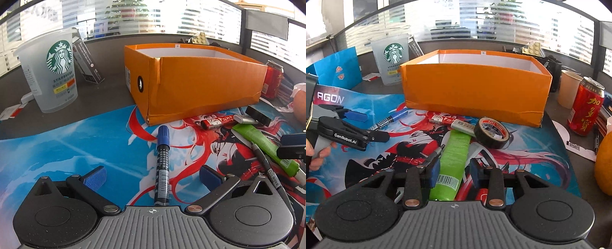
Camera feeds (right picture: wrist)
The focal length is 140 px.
Looking through the camera, the green tube located at (452, 161) is about 18 centimetres away.
The actual distance between point (430, 101) and the green tube located at (452, 161) is close to 15 centimetres.
The range from the camera to point (403, 160) is 20 centimetres.
Of point (495, 8) and point (359, 121), the one nearer the lens is point (359, 121).
Between point (419, 54) and point (461, 80), the distance is 32 centimetres.
The front-to-back separation from point (461, 80) back to point (381, 33) is 29 centimetres.
Between point (403, 160) and point (495, 8), the distance is 54 centimetres.
